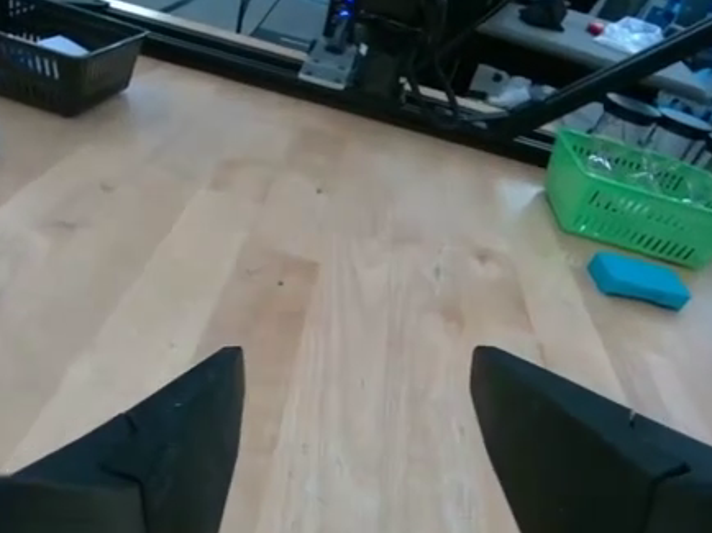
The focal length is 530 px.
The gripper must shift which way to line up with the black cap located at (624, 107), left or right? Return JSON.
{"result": "right"}

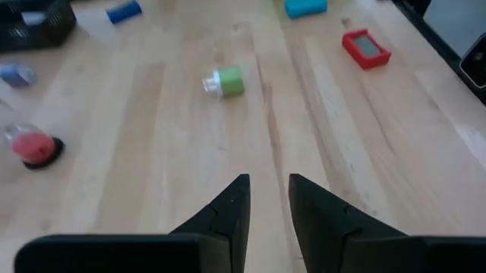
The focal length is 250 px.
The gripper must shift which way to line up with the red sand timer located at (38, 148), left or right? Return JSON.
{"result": "left"}

